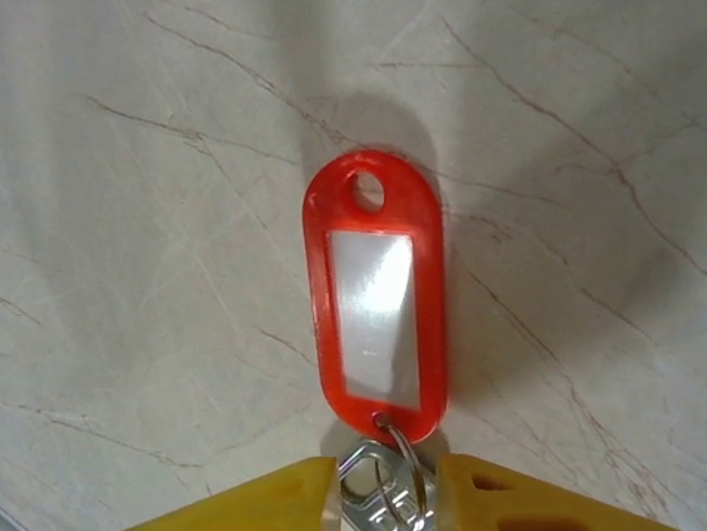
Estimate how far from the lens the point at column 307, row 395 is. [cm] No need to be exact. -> 11
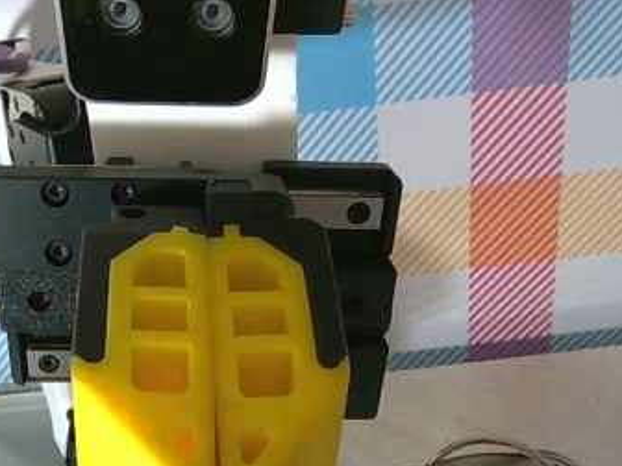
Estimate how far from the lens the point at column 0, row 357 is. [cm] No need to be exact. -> 73
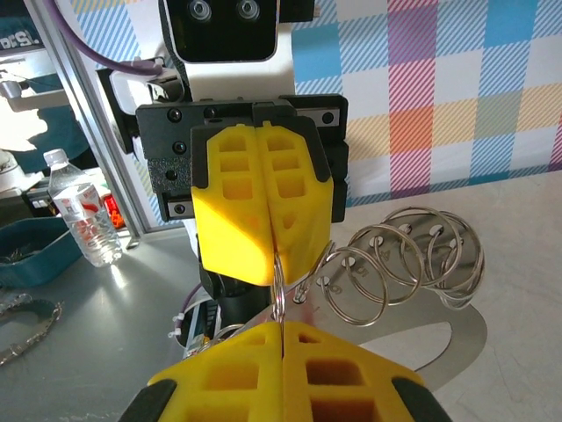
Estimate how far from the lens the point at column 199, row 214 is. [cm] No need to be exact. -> 11
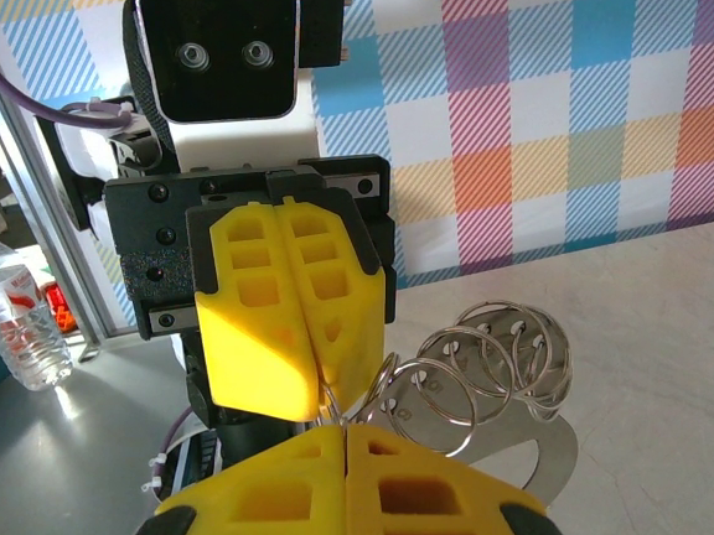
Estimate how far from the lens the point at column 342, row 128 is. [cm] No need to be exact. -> 66
